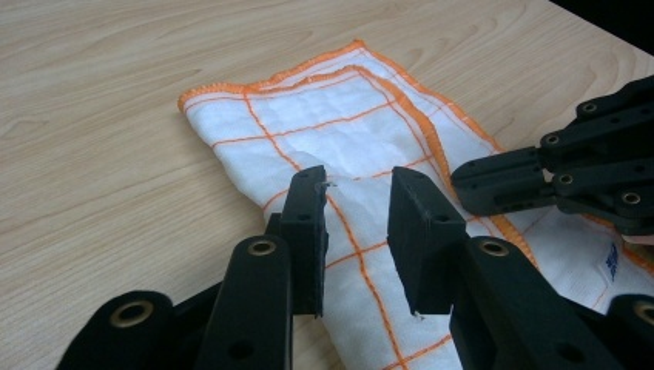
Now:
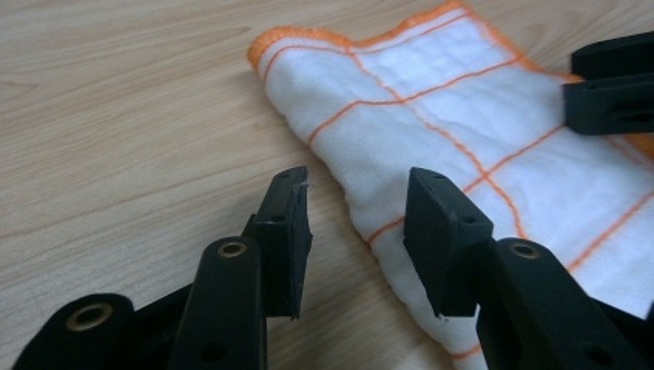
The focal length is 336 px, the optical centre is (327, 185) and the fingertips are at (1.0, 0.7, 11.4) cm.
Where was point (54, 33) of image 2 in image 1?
[56, 85]
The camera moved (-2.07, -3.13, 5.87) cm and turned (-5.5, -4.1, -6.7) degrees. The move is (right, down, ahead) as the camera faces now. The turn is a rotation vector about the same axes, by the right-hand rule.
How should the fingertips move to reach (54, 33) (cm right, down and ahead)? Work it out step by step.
Match in image 1: (56, 85)
Lens distortion: small
With the camera's turn undone = (56, 85) rotated by (5.5, 4.1, 6.7) degrees = (99, 26)
Parallax in x = 99 - 54 = 45 px
Pixels from centre = 99 - 327 = -228 px
Depth = (focal length * move right - pixels from centre * move ahead) / parallax = (336 * (-2.07) - (-228) * 5.87) / 45 = (-695.52 - (-1338.36)) / 45 = 642.84 / 45 = 14.3 cm
Right of the camera: about -11.7 cm
Down from the camera: about -6.6 cm
From the fingertips = (right, down, depth) - fingertips = (-11.7, -6.6, 14.3) - (1.0, 0.7, 11.4) = (-12.7, -7.3, 2.9) cm
Would closing now pinch that exact spot? no
